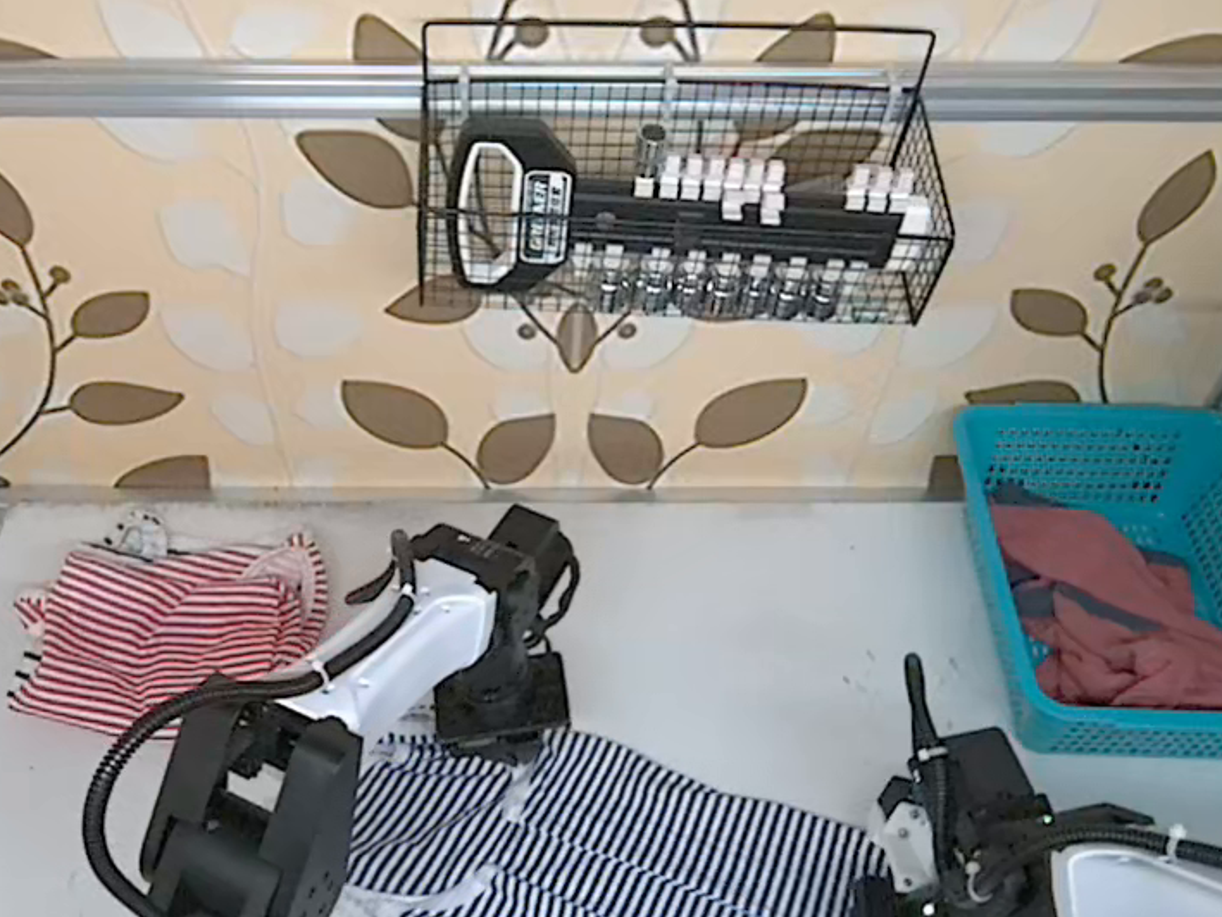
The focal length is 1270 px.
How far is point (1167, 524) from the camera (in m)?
1.194
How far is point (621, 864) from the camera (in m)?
0.980
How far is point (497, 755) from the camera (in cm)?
95.3
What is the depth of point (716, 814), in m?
0.995
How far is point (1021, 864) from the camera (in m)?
0.678
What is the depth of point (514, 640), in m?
0.832
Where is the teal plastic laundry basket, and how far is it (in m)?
(1162, 592), 1.133 m
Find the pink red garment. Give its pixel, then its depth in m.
(1090, 655), 1.058 m
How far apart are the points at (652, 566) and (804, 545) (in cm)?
14.5
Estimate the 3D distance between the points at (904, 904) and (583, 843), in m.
0.252
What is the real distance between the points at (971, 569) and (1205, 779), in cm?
25.9
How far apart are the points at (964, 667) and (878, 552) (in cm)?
14.8
